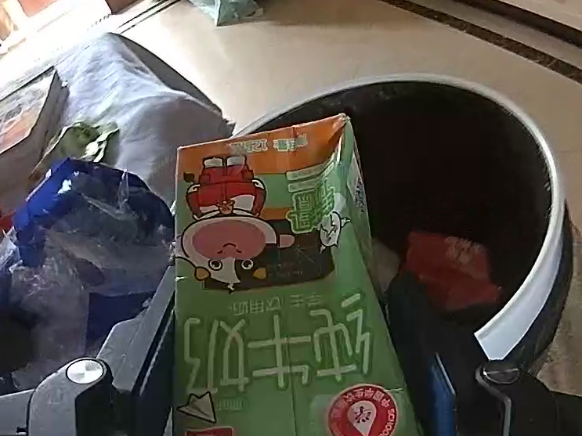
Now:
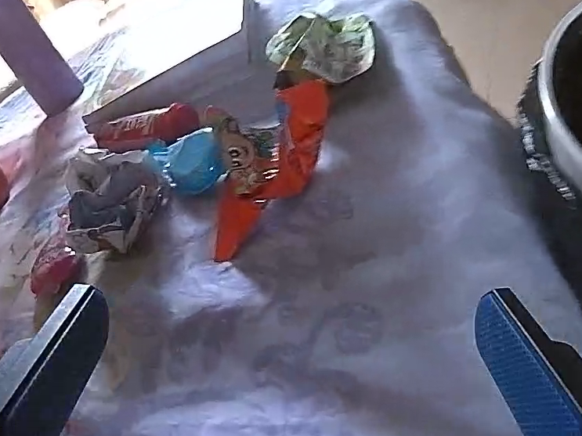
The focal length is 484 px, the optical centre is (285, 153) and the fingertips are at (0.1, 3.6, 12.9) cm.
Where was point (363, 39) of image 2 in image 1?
[99, 152]
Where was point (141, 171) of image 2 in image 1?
out of view
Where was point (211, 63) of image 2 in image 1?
[18, 157]
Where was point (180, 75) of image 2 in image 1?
out of view
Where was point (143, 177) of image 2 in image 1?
out of view
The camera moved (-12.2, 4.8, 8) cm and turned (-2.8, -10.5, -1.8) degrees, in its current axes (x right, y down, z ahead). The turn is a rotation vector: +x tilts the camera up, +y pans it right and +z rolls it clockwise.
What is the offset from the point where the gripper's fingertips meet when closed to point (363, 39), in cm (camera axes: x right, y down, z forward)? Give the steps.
Same point in image 1: (99, 152)
Lens distortion: too large to triangulate
Estimated depth ≈ 28.5 cm
Right of the camera ≈ 4.7 cm
Down from the camera ≈ -6.9 cm
From the fingertips = (right, down, depth) - fingertips = (4.7, -6.9, 28.5) - (0.1, 3.6, 12.9) = (4.6, -10.5, 15.6) cm
Between the fingers? no
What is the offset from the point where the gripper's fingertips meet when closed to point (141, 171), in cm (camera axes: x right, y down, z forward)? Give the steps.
Same point in image 1: out of view, so can't triangulate
Estimated depth ≈ 27.1 cm
Right of the camera ≈ -8.3 cm
Down from the camera ≈ 1.0 cm
From the fingertips = (right, down, depth) - fingertips = (-8.3, 1.0, 27.1) - (0.1, 3.6, 12.9) = (-8.4, -2.6, 14.2) cm
Between the fingers? no
